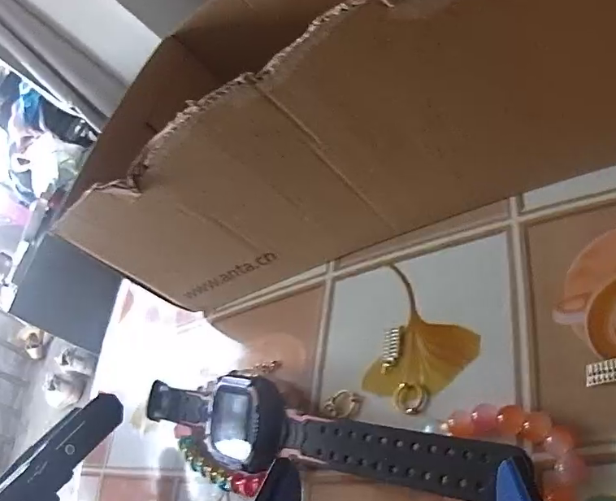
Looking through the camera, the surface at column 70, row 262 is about 142.5cm away.
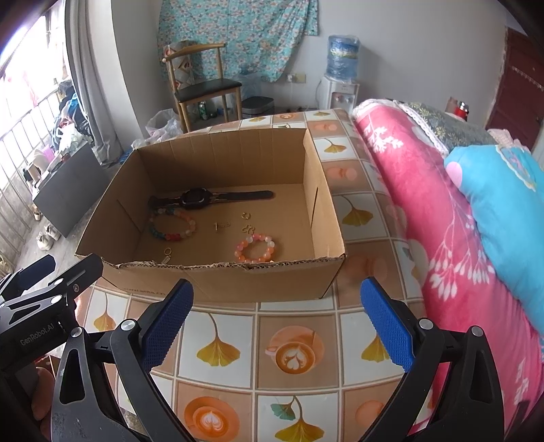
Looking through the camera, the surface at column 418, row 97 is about 144.7cm away.
